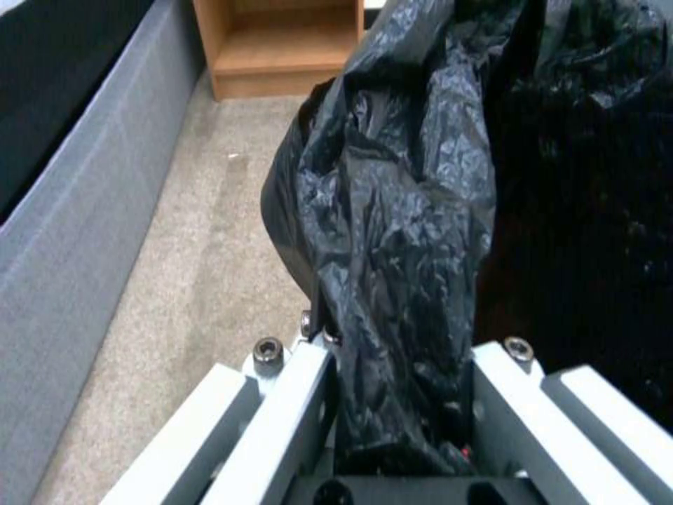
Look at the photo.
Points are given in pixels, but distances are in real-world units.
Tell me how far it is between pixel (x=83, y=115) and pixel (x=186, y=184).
0.220 m
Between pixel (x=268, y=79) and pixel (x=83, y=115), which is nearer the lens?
pixel (x=83, y=115)
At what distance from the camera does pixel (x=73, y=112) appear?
0.547 m
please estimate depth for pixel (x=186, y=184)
0.750 m
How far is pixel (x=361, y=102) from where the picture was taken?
0.122 m
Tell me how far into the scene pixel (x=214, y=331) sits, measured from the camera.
0.551 m
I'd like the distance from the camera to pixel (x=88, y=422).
0.478 m
